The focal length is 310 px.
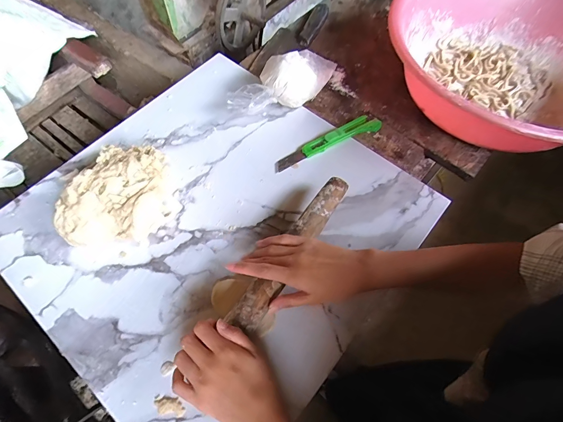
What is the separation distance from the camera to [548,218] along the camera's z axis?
1.360 m

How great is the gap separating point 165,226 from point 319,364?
278mm

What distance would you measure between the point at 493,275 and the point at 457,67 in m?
0.432

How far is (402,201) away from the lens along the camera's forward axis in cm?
46.8

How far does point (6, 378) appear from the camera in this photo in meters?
0.384

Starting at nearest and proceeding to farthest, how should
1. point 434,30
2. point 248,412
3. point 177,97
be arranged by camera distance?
point 248,412 → point 177,97 → point 434,30

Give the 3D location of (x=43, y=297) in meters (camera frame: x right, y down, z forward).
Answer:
(-0.309, 0.113, 0.406)

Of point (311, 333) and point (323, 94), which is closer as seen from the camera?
point (311, 333)

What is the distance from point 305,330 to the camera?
15.31 inches

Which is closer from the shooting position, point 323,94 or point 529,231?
point 323,94

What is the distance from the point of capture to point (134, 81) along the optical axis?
101.4 cm

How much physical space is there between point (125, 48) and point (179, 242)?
771 millimetres

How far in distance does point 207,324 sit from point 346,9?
0.684 meters

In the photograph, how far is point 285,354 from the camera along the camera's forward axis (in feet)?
1.247

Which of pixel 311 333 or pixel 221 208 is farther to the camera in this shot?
pixel 221 208

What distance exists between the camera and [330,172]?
1.593 feet

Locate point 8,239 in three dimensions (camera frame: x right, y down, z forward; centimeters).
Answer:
(-38.4, 4.1, 43.9)

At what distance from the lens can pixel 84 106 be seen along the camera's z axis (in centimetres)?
105.2

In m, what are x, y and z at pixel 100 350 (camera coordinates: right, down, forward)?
(-0.219, 0.169, 0.380)

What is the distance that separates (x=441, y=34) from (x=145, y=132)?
59.6 centimetres

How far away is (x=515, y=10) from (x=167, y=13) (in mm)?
786

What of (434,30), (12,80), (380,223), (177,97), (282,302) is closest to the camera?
(282,302)

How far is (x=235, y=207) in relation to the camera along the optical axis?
1.521ft
